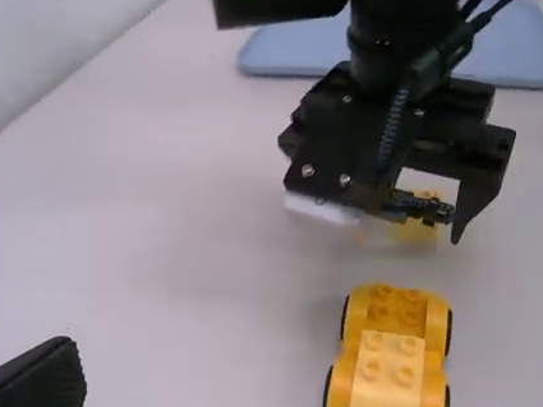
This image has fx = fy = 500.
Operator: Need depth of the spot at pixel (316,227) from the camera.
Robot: Looks like 378 mm.
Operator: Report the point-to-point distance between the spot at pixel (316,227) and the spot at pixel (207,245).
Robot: 81 mm
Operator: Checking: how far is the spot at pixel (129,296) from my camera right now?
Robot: 346 mm or so.
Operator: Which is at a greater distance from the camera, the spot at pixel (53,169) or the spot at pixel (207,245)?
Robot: The spot at pixel (53,169) is the farther one.
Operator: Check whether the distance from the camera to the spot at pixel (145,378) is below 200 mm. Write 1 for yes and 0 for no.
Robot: 0
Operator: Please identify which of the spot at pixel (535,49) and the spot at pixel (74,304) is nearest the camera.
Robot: The spot at pixel (74,304) sits closer.
